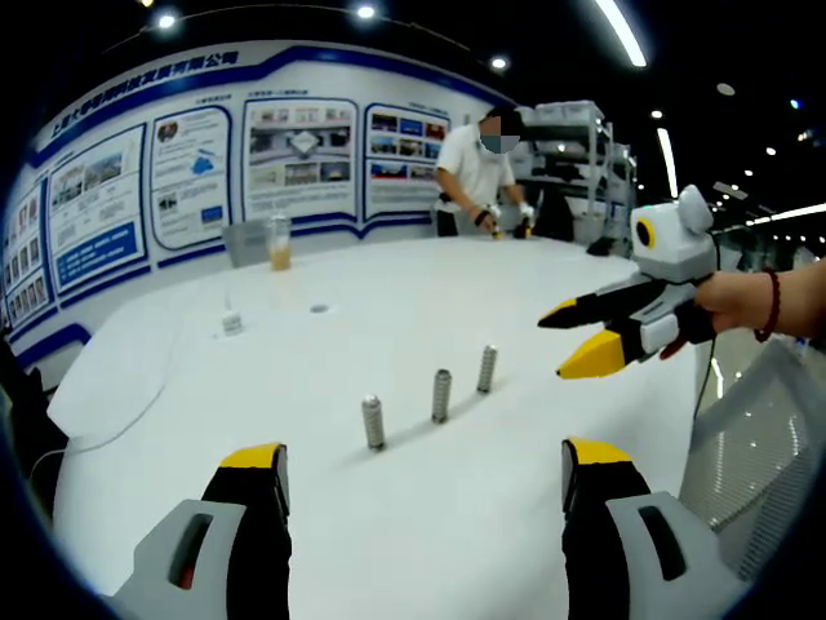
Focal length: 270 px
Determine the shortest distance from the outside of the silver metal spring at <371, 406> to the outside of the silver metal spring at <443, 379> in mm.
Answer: Approx. 53 mm
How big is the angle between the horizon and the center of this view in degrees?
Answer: Approx. 23 degrees
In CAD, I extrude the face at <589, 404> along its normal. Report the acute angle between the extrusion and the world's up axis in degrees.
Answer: Approx. 0 degrees
